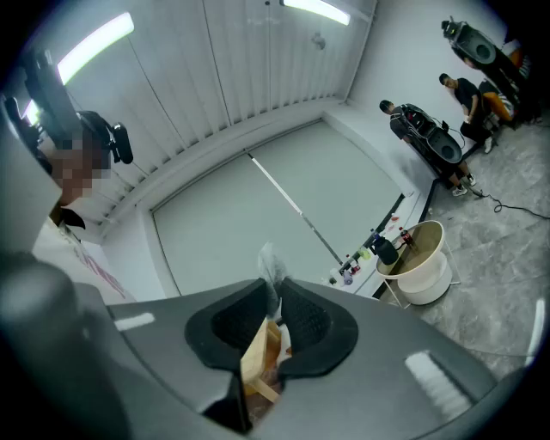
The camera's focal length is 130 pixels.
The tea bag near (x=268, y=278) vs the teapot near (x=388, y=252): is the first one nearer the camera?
Yes
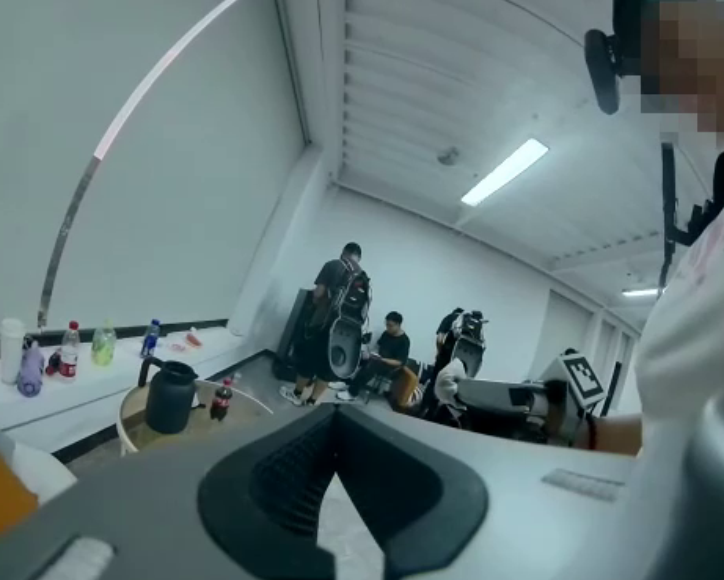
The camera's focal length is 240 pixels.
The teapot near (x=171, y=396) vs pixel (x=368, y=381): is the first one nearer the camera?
Yes
